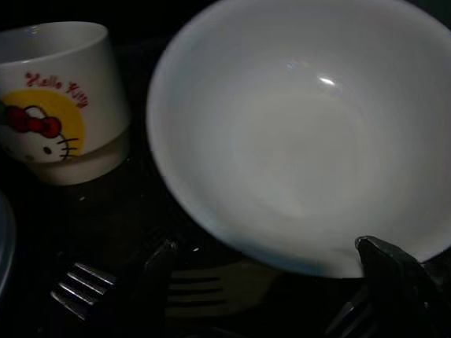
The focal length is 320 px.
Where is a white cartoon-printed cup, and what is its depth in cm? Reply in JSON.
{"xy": [60, 112], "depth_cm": 17.0}
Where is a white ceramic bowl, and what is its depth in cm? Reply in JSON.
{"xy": [314, 125], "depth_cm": 17.6}
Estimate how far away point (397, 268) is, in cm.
8.3
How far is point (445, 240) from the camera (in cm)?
11.6
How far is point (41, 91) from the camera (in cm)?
16.1
